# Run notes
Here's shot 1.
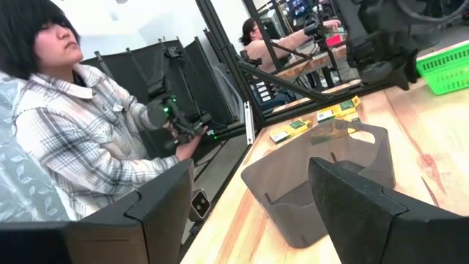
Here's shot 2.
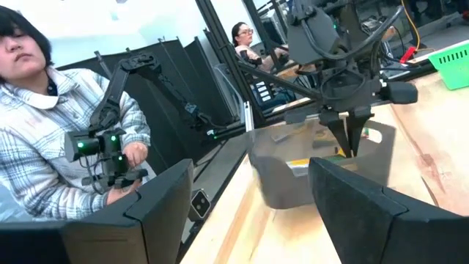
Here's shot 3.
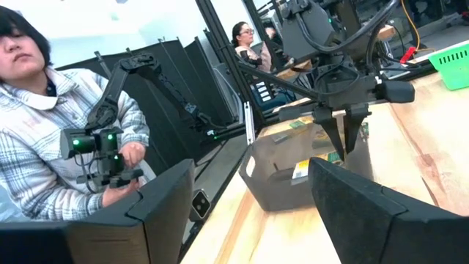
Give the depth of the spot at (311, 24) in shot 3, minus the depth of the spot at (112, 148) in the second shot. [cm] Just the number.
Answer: -27.7
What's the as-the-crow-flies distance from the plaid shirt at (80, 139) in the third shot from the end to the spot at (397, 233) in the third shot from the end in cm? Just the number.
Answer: 72.0
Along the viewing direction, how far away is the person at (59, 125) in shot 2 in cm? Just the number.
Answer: 76.7
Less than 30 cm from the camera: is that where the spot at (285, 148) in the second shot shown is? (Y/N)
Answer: N
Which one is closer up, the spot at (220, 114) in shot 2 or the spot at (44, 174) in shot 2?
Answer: spot at (44, 174) in shot 2
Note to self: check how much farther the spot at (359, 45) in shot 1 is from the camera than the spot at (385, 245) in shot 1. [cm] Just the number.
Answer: 39.9
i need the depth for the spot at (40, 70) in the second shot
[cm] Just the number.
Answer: 77.7
